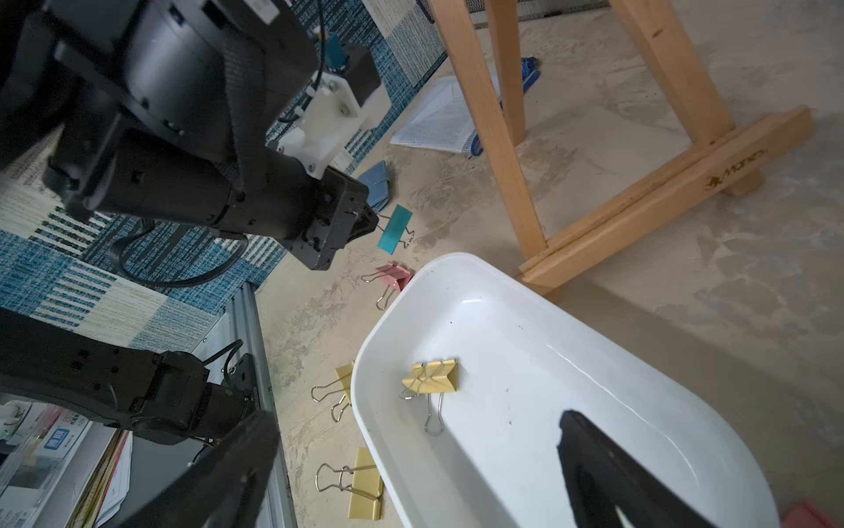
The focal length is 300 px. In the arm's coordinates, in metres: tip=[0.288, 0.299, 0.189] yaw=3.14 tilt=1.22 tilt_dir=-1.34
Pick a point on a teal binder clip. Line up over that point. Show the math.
Teal binder clip: pixel (397, 226)
Going straight down, the gripper lands at: (550, 482)
Offset right in the picture: about -0.079 m
Offset up in the picture: about 0.201 m
Picture right, in the arm's axes = (cos(yaw), sin(yaw)) = (cos(3.14), sin(3.14)) = (-1.000, 0.002)
Picture up, in the arm's axes = (-sin(yaw), cos(yaw)) = (-0.002, -1.000)
Move = offset right * picture right + offset up * picture up = -0.079 * (-1.000, 0.002) + 0.201 * (-0.002, -1.000) = (0.079, -0.201) m
Target = tip + move = (0.288, 0.299) + (0.079, -0.201) = (0.367, 0.098) m
Distance to move = sqrt(0.079^2 + (-0.201)^2) = 0.216 m
Lined up before moving (within 0.02 m)? 0.216 >= 0.02, so no
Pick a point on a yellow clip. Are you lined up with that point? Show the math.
Yellow clip: pixel (438, 380)
Going straight down, the gripper lands at: (550, 482)
Offset right in the picture: about -0.076 m
Offset up in the picture: about 0.074 m
Picture right, in the arm's axes = (cos(yaw), sin(yaw)) = (cos(3.14), sin(3.14)) = (-1.000, 0.002)
Picture up, in the arm's axes = (-sin(yaw), cos(yaw)) = (-0.002, -1.000)
Move = offset right * picture right + offset up * picture up = -0.076 * (-1.000, 0.002) + 0.074 * (-0.002, -1.000) = (0.076, -0.074) m
Target = tip + move = (0.288, 0.299) + (0.076, -0.074) = (0.364, 0.225) m
Distance to move = sqrt(0.076^2 + (-0.074)^2) = 0.106 m
Lined up (within 0.02 m)? 0.106 >= 0.02, so no
